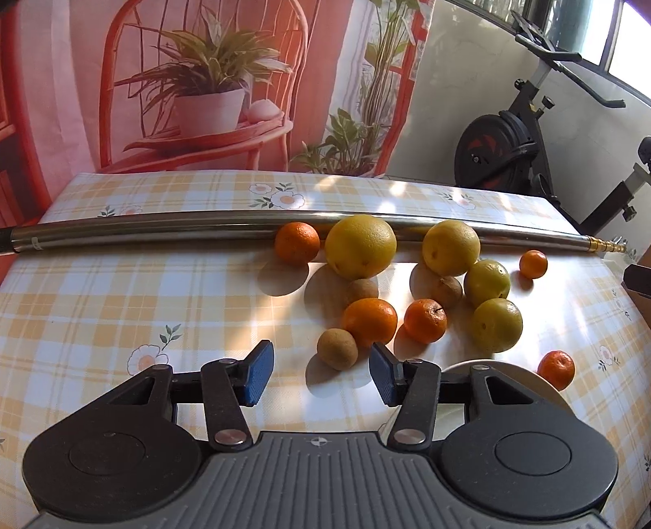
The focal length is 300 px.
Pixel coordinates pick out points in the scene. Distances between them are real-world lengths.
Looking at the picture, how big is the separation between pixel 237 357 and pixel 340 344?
0.229 feet

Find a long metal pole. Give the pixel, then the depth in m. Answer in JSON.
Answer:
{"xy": [163, 233], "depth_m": 0.246}

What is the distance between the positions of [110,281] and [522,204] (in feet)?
2.098

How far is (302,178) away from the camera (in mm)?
384

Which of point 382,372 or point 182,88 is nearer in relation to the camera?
point 382,372

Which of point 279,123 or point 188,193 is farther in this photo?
point 279,123

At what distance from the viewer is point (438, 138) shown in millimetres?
1344

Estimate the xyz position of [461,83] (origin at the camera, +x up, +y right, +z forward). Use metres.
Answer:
(0.920, 0.679, 1.129)

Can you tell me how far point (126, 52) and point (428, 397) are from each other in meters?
0.519

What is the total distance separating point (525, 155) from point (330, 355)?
1176 mm

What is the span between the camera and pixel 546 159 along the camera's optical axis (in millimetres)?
839

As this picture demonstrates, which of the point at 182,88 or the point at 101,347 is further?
the point at 182,88

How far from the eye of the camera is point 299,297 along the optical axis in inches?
9.51

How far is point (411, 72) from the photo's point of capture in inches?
30.22

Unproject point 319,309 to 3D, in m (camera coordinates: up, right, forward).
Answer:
(-0.026, 0.000, 0.236)

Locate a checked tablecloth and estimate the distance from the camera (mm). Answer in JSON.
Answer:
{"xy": [102, 300], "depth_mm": 202}

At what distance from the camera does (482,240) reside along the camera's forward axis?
1.071 feet

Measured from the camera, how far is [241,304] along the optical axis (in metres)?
0.227

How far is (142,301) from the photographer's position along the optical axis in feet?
0.692
